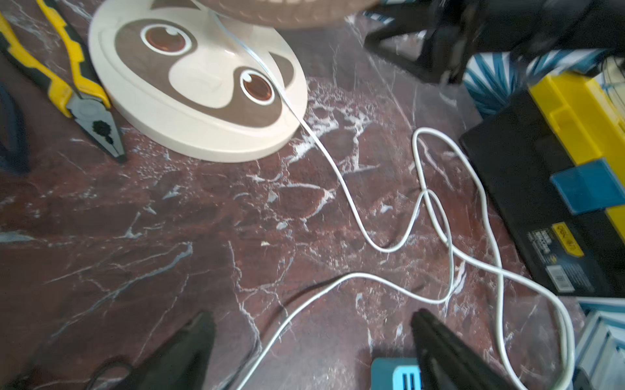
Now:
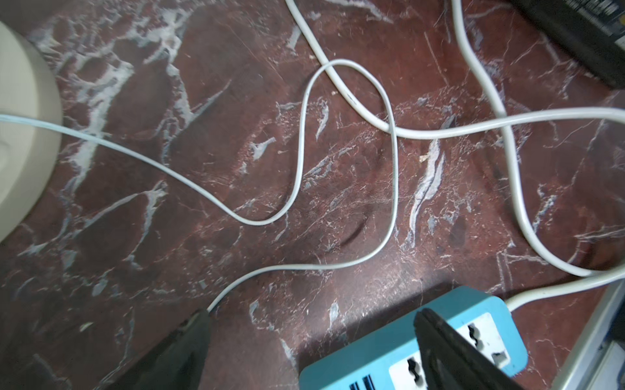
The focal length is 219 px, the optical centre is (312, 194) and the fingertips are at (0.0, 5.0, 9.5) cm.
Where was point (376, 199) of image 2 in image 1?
[432, 275]
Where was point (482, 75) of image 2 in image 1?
[493, 241]
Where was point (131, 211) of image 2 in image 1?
[313, 194]
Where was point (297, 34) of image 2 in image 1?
[413, 166]
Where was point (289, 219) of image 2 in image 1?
[389, 256]
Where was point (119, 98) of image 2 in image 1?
[327, 134]
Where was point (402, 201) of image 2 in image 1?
[444, 285]
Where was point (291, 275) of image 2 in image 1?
[382, 290]
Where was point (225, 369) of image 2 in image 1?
[332, 328]
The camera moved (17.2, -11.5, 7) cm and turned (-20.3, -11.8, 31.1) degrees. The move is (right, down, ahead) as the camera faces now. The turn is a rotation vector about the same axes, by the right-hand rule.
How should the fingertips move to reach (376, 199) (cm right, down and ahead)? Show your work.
In image 1: (432, 275)
Lens distortion: small
Without the rotation = (432, 275) rotated by (20.3, 11.8, -31.1) degrees = (503, 107)
Parallax in x = 503 - 376 = 127 px
Pixels from centre = 503 - 312 = 191 px
Depth = (focal length × move right - pixels from centre × move ahead) / parallax = (219 × 17.2 - 191 × 7) / 127 = (3766.8 - 1337) / 127 = 2429.8 / 127 = 19.1 cm
Right of the camera = (x - centre x) × depth / focal length = (376 - 312) × 19.1 / 219 = 5.6 cm
Down from the camera = (y - centre y) × depth / focal length = (199 - 194) × 19.1 / 219 = 0.4 cm
From the fingertips = (right, down, depth) - fingertips = (5.6, 0.4, 19.1) - (0.0, 5.0, 9.5) = (5.6, -4.6, 9.6) cm
Between the fingers? no
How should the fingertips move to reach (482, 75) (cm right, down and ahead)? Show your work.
In image 1: (493, 241)
Lens distortion: small
Without the rotation = (493, 241) rotated by (20.3, 11.8, -31.1) degrees = (579, 19)
Parallax in x = 579 - 482 = 97 px
Pixels from centre = 579 - 312 = 267 px
Depth = (focal length × move right - pixels from centre × move ahead) / parallax = (219 × 17.2 - 267 × 7) / 97 = (3766.8 - 1869) / 97 = 1897.8 / 97 = 19.6 cm
Right of the camera ≈ 15.3 cm
Down from the camera ≈ -10.0 cm
From the fingertips = (right, down, depth) - fingertips = (15.3, -10.0, 19.6) - (0.0, 5.0, 9.5) = (15.3, -15.0, 10.1) cm
Between the fingers? no
